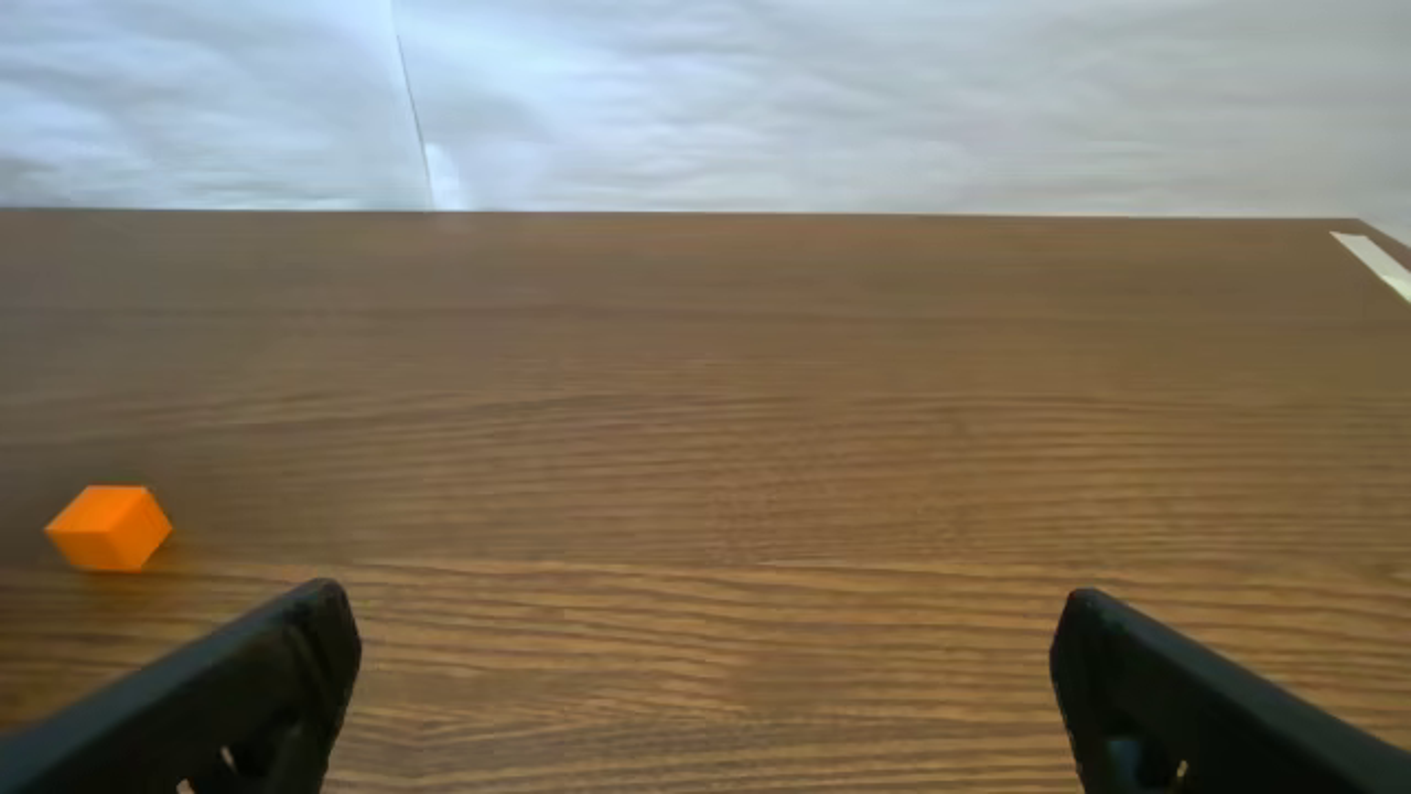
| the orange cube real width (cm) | 4.2 |
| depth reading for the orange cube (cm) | 29.7 |
